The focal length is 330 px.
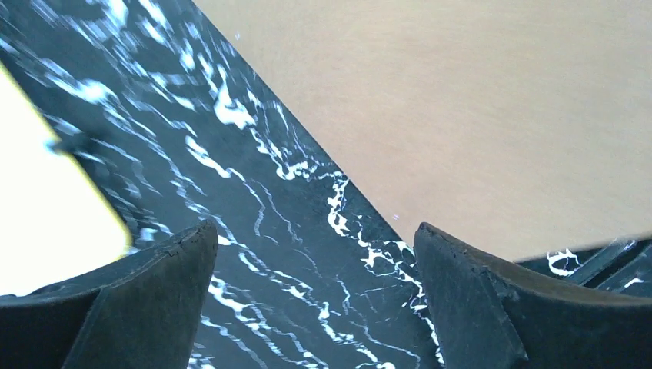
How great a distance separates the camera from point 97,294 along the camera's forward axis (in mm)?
71

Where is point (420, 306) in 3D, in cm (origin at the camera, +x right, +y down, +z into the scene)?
(10.6, 12.6, 35.2)

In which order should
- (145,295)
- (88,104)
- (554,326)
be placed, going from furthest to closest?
(88,104)
(145,295)
(554,326)

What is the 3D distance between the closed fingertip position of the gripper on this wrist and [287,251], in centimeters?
20.8

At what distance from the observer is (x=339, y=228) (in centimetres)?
33.9

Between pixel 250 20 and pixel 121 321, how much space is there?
28.6 cm

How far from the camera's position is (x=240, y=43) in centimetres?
30.6

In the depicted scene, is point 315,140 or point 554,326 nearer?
point 554,326

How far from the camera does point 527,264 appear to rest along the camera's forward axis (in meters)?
0.329

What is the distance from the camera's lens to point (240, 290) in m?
0.363

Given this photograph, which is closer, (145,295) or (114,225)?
(145,295)

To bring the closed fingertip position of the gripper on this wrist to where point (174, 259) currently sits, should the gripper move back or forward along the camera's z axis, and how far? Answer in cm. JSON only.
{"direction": "back", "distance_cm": 4.4}

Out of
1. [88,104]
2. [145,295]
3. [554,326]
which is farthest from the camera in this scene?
[88,104]

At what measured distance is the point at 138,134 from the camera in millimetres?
332

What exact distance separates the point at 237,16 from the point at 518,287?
0.312 m

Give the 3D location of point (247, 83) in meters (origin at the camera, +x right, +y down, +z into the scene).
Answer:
(-0.069, -0.098, 0.313)

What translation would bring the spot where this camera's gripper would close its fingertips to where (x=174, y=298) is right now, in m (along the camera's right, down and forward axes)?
(-0.044, 0.018, -0.043)

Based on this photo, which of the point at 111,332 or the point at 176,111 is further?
the point at 176,111

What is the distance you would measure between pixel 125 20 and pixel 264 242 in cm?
25.1

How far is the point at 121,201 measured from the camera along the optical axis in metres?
0.350

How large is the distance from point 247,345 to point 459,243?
1.108 ft

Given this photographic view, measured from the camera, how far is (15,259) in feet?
0.957

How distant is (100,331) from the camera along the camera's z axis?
7.0 cm

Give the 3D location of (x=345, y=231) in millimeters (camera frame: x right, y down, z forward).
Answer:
(26, 44, 338)

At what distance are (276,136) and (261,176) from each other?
4.3 cm

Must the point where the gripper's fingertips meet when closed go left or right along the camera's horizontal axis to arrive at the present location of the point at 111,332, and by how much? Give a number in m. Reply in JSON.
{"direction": "left", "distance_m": 0.045}

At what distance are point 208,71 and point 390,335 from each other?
1.086 feet
